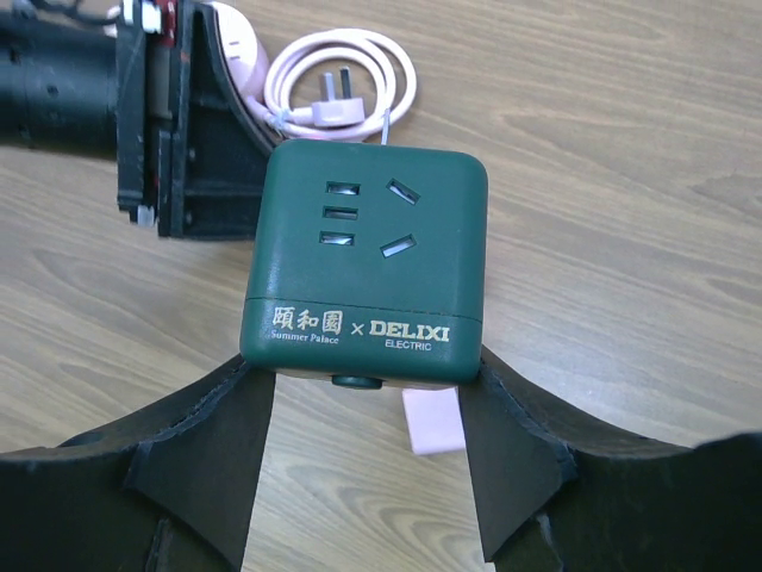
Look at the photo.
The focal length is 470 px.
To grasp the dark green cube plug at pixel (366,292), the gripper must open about 6cm.
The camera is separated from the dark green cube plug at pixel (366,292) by 11cm.
